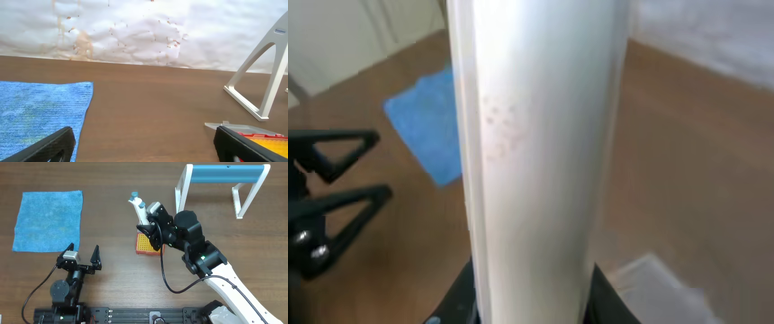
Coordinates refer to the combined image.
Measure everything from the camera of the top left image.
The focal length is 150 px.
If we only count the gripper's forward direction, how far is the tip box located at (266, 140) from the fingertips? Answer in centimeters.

12.7 centimeters

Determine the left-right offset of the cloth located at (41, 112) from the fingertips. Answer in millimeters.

left: 230 millimeters

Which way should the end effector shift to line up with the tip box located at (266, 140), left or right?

right

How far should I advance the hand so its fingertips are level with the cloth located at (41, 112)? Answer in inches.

6.6 inches

